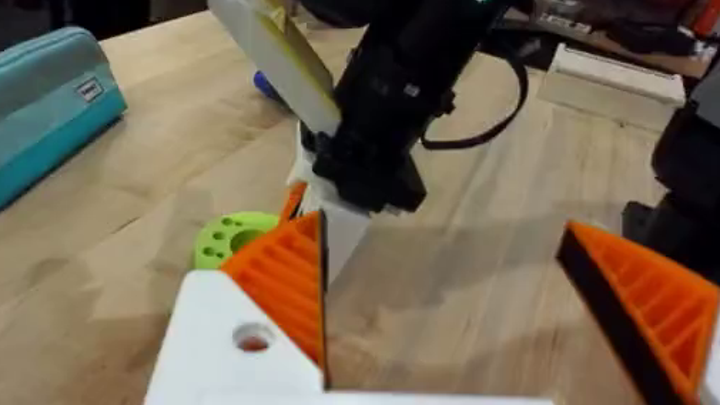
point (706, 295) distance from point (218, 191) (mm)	399
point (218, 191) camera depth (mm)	466
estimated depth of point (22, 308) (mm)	322
